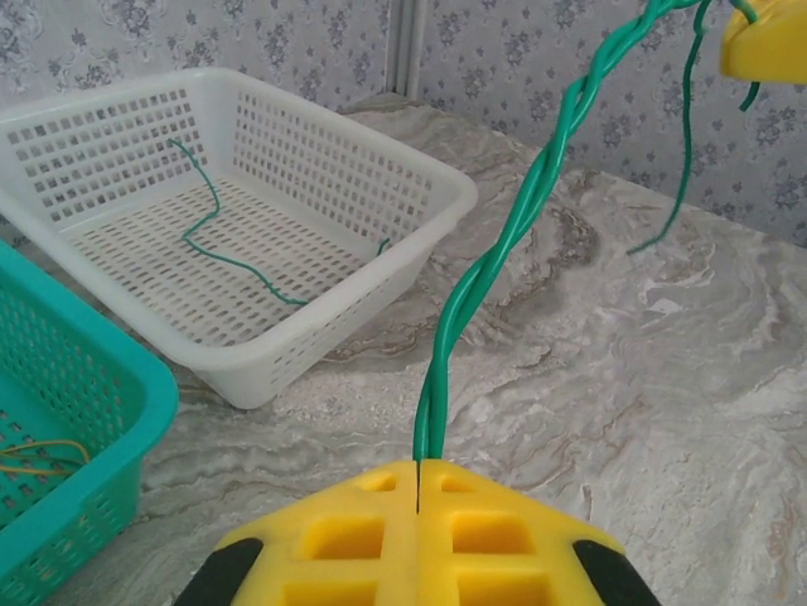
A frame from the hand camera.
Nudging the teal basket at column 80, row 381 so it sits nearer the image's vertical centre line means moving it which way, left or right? Right
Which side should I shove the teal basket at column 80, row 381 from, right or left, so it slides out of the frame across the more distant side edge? Left
